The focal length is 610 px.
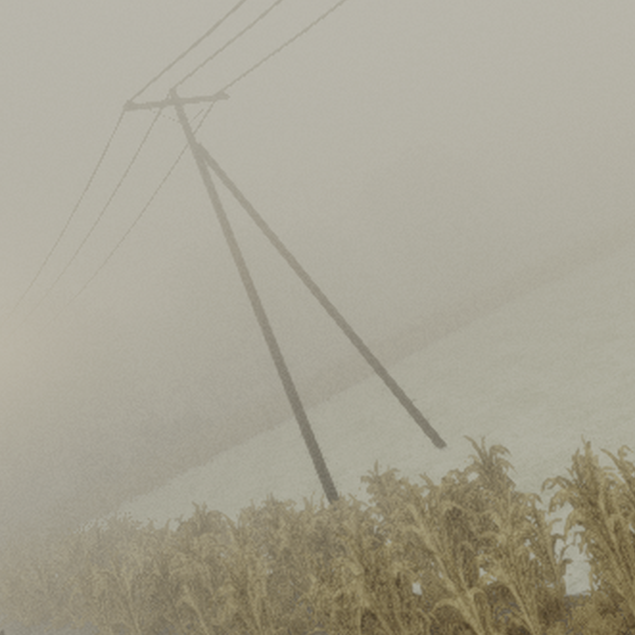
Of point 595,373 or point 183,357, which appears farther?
point 183,357

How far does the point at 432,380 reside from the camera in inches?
1308

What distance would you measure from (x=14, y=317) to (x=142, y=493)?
27.2 meters

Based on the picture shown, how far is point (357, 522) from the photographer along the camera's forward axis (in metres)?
13.0

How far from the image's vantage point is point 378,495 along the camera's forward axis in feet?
47.7

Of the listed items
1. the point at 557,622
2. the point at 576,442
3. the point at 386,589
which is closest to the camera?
the point at 557,622

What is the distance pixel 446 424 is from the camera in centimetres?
2317

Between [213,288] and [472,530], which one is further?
[213,288]

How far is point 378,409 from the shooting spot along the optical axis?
33434 millimetres

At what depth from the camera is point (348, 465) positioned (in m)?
25.2

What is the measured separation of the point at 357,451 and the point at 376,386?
550 inches

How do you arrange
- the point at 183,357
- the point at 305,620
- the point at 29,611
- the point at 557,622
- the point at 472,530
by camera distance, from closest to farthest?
the point at 557,622
the point at 472,530
the point at 305,620
the point at 29,611
the point at 183,357

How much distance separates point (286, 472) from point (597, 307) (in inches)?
662

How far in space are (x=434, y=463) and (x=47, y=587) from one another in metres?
12.1

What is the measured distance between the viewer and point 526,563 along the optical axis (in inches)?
346

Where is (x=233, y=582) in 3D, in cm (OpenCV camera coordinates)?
(-115, 390, 1056)

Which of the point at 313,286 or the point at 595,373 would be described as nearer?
the point at 313,286
